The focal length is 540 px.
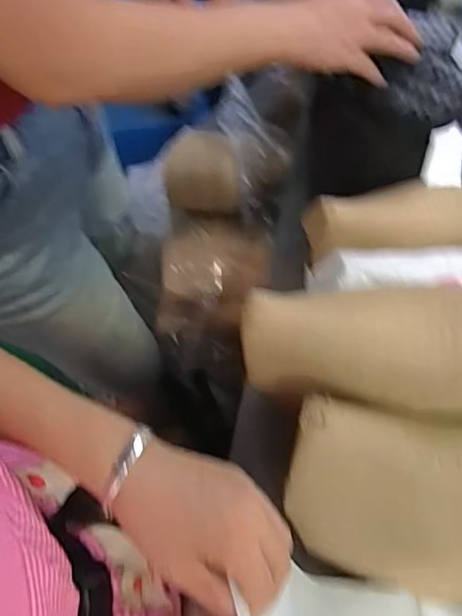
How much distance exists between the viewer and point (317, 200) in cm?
62.0

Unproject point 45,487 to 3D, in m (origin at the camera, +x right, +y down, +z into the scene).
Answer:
(-0.136, 0.133, 0.399)

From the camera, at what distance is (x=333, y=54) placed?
1.680 feet

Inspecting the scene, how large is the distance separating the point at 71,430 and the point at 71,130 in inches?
14.32

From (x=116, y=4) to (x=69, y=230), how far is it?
31.0cm

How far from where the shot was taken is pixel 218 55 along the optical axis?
0.453 m

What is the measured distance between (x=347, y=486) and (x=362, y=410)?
57 mm

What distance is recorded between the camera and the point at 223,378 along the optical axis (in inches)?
48.05

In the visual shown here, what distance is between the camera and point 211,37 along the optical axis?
1.460 ft

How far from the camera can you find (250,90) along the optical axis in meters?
1.006

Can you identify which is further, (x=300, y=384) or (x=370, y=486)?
(x=300, y=384)

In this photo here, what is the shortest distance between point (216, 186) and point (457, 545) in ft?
2.088

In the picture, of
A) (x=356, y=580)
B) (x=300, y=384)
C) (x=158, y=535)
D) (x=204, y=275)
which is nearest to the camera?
(x=158, y=535)

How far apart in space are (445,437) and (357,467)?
0.072 metres

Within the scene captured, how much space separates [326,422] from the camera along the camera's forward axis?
0.388m

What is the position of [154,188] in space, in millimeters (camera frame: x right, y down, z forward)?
(-171, -266, 1257)

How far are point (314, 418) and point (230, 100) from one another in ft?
2.107

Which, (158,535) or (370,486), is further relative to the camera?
(370,486)

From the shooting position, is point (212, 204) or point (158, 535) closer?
point (158, 535)

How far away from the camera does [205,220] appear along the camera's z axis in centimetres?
89.7

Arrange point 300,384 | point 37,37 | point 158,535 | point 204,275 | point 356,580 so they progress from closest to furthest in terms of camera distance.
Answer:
1. point 158,535
2. point 37,37
3. point 300,384
4. point 356,580
5. point 204,275

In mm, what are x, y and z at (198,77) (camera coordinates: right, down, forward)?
(-26, -189, 465)

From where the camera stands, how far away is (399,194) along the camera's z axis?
2.104 ft
